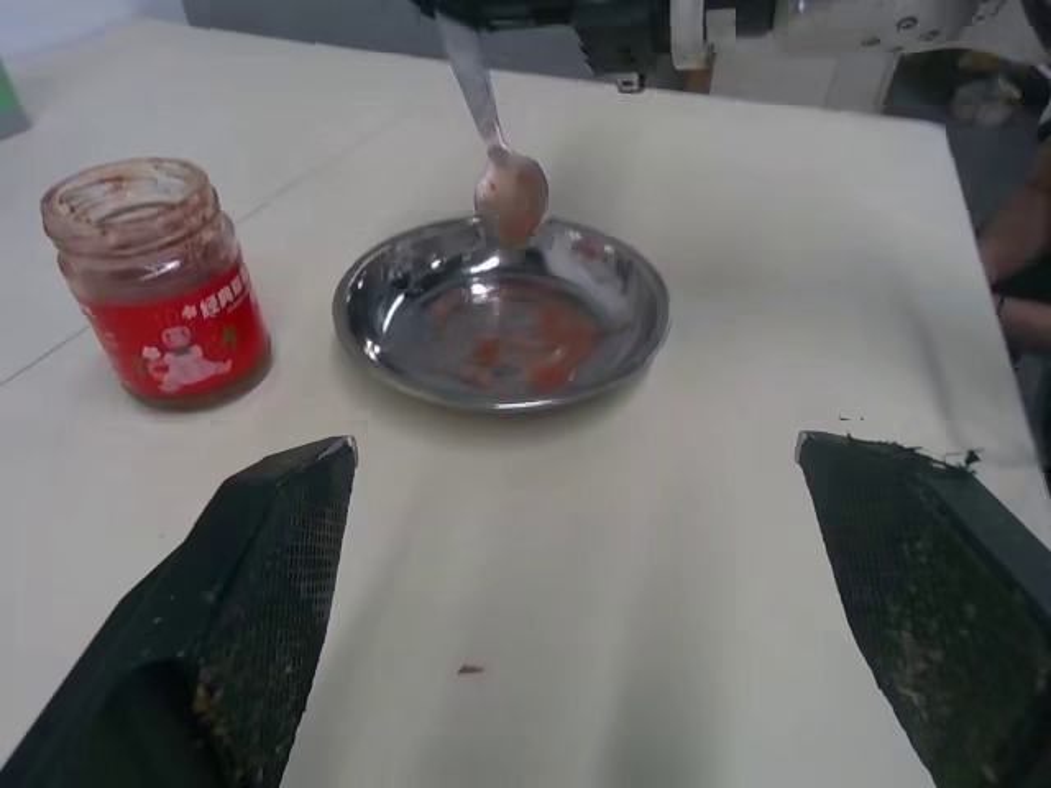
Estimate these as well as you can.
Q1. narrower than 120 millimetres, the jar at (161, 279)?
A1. Yes.

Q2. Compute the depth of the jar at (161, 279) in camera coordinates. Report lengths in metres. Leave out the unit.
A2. 0.222

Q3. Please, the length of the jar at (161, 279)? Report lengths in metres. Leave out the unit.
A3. 0.092

